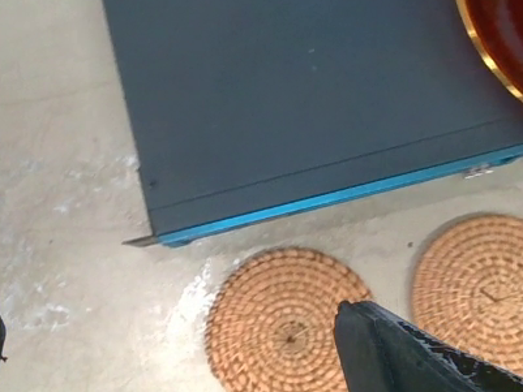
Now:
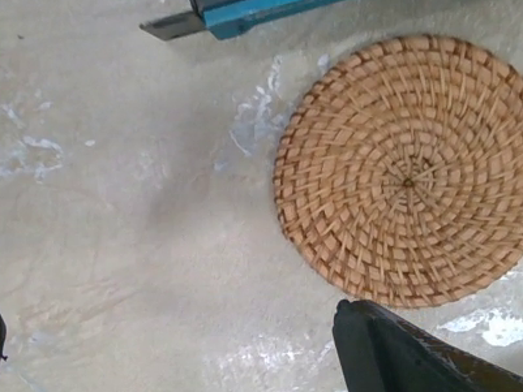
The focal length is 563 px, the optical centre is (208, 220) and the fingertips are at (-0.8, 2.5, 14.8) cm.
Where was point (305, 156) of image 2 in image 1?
[225, 320]
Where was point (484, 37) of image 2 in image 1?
[332, 250]
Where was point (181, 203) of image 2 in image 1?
[146, 350]
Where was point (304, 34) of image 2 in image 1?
[224, 245]
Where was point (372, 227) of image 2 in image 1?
[269, 368]
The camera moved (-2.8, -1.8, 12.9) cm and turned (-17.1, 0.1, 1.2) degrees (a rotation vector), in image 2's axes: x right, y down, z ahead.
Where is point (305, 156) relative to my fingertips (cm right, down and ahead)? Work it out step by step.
Same point in image 1: (225, 320)
Lens distortion: small
With the camera's turn undone = (225, 320) rotated by (17.1, -0.1, -1.2) degrees = (224, 150)
Parallax in x = 224 - 305 = -81 px
Pixels from centre = 224 - 208 = 16 px
Depth = (focal length * move right - pixels from centre * move ahead) / parallax = (563 * (-2.8) - 16 * 12.9) / (-81) = (-1576.4 - 206.4) / (-81) = -1782.8 / (-81) = 22.0 cm
Right of the camera = (x - centre x) * depth / focal length = (305 - 208) * 22.0 / 563 = 3.8 cm
Down from the camera = (y - centre y) * depth / focal length = (156 - 220) * 22.0 / 563 = -2.5 cm
From the fingertips = (right, down, depth) - fingertips = (3.8, -2.5, 22.0) - (-0.8, 2.5, 14.8) = (4.6, -5.0, 7.2) cm
Is that point where the fingertips would close? no
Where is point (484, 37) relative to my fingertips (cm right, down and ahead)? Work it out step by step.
Same point in image 1: (332, 250)
Lens distortion: small
With the camera's turn undone = (332, 250) rotated by (17.1, -0.1, -1.2) degrees = (333, 76)
Parallax in x = 333 - 484 = -151 px
Pixels from centre = 333 - 208 = 125 px
Depth = (focal length * move right - pixels from centre * move ahead) / parallax = (563 * (-2.8) - 125 * 12.9) / (-151) = (-1576.4 - 1612.5) / (-151) = -3188.9 / (-151) = 21.1 cm
Right of the camera ~ 10.5 cm
Down from the camera ~ -7.0 cm
From the fingertips = (right, down, depth) - fingertips = (10.5, -7.0, 21.1) - (-0.8, 2.5, 14.8) = (11.3, -9.5, 6.3) cm
Is that point where the fingertips would close? no
